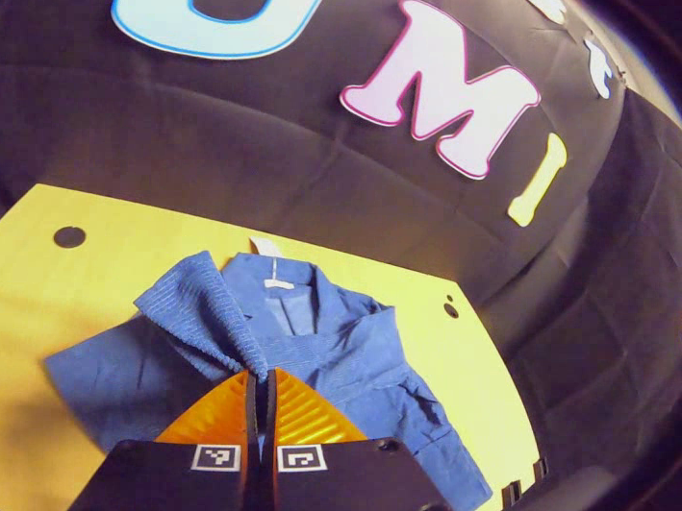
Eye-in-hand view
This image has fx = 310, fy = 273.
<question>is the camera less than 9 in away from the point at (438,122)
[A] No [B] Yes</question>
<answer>[A]</answer>
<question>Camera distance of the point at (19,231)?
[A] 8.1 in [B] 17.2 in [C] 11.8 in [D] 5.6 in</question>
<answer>[C]</answer>
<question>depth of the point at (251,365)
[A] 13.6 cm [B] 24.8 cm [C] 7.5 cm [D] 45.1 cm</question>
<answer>[A]</answer>
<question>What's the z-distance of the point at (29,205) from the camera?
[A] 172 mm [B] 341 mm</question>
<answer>[B]</answer>
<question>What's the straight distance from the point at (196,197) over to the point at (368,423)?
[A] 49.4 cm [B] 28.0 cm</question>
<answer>[A]</answer>
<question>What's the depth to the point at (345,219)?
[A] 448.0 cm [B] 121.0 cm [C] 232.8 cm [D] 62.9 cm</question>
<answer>[D]</answer>
